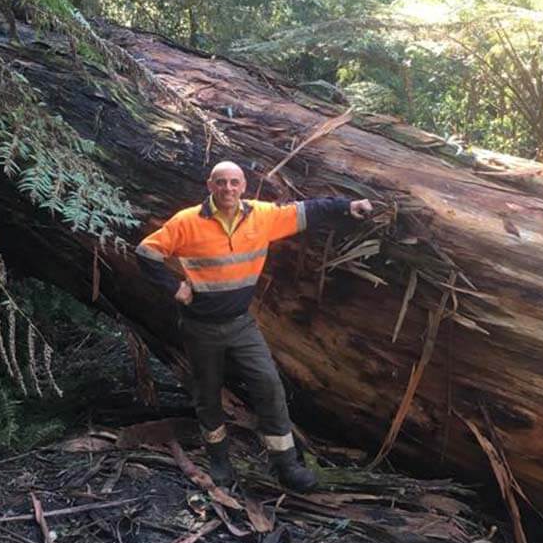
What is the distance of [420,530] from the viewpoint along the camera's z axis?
3973 mm

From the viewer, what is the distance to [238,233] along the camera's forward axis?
160 inches

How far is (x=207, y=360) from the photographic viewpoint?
4.29 m

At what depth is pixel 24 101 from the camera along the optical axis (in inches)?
166

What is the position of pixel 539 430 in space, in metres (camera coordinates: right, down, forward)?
(1.44, 0.85, 4.02)

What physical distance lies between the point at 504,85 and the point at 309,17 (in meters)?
5.99

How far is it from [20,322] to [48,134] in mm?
1688

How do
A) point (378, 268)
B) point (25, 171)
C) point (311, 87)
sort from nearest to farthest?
point (25, 171), point (378, 268), point (311, 87)

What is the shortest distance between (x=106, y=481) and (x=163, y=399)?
122 centimetres

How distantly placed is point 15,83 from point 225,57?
7.99 feet

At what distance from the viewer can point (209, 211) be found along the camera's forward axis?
13.3 ft

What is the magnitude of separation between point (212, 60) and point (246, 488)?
11.7 feet

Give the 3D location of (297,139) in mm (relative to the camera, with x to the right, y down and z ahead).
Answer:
(167, -849, 4809)

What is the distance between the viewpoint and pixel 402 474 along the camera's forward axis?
464cm

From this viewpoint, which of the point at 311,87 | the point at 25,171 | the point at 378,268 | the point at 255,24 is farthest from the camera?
the point at 255,24

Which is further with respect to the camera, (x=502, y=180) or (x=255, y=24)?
(x=255, y=24)

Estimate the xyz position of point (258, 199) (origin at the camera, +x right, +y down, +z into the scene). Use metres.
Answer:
(-0.08, -0.44, 4.62)

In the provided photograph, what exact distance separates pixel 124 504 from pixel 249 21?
397 inches

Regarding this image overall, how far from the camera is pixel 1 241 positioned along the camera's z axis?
5.35m

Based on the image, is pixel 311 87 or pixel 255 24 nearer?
pixel 311 87

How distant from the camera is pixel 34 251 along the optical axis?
207 inches

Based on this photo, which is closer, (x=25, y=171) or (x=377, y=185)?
(x=25, y=171)

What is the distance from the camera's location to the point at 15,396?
17.2ft
